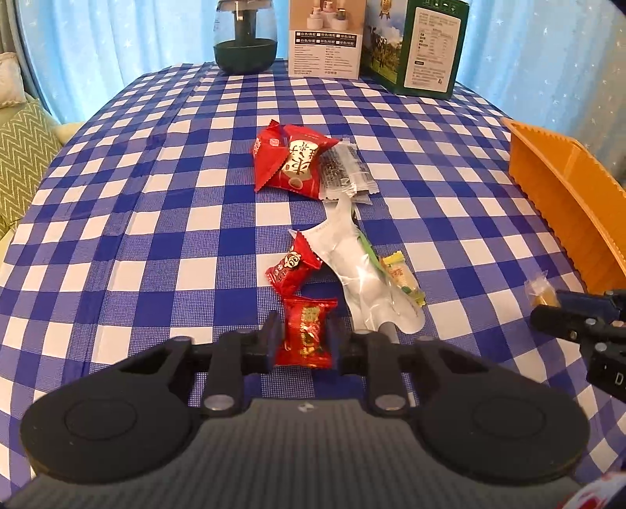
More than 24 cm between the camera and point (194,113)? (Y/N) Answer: Y
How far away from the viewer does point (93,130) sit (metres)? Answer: 0.338
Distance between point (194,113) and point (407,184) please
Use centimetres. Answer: 29.2
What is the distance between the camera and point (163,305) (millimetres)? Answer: 175
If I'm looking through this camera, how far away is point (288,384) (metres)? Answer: 0.149
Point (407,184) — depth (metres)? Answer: 0.270
